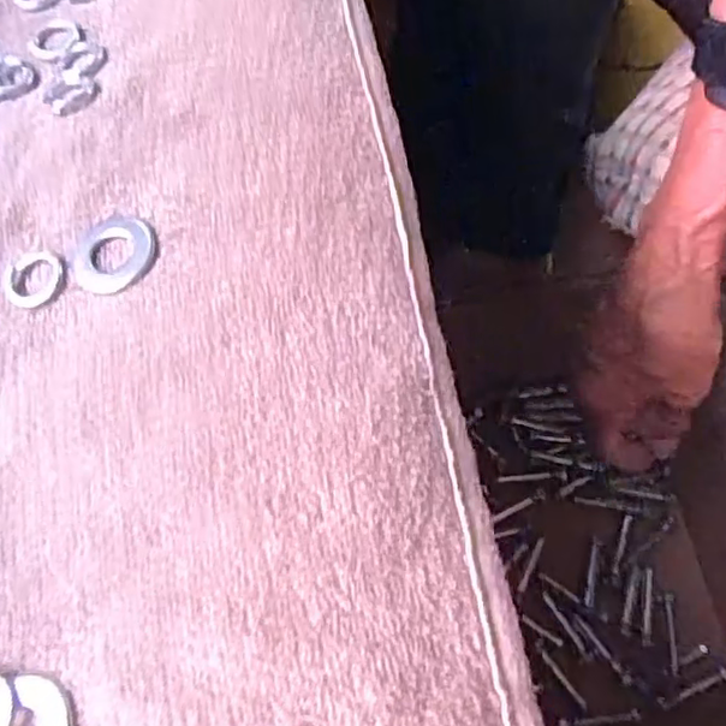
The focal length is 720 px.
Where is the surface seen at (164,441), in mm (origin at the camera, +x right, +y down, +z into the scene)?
(-33, 13, 119)

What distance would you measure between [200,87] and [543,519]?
0.471 metres

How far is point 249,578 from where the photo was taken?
111 millimetres

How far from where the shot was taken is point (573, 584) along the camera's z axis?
0.535 metres

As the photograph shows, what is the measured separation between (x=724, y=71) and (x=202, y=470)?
25.8 cm

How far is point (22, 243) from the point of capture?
0.471ft

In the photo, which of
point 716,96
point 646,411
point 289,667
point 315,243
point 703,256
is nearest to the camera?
point 289,667

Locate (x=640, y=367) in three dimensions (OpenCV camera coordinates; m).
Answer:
(0.130, 0.002, 0.337)

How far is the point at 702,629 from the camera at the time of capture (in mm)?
511

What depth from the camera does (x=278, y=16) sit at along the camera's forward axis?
162 mm

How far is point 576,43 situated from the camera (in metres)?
0.430

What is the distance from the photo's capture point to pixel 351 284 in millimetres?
137

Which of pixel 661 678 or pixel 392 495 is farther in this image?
pixel 661 678

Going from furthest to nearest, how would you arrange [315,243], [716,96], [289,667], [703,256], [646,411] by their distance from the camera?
1. [646,411]
2. [703,256]
3. [716,96]
4. [315,243]
5. [289,667]

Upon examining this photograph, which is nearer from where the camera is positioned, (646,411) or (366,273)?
(366,273)

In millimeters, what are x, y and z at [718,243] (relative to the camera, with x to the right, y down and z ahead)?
(149, -50, 301)

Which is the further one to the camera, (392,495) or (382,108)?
(382,108)

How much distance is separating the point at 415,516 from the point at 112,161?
0.306ft

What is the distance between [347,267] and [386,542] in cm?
5.3

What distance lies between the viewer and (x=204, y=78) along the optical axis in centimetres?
15.2

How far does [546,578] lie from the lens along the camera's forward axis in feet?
1.764

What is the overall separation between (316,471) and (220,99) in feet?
0.271

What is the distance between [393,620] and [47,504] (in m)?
0.060
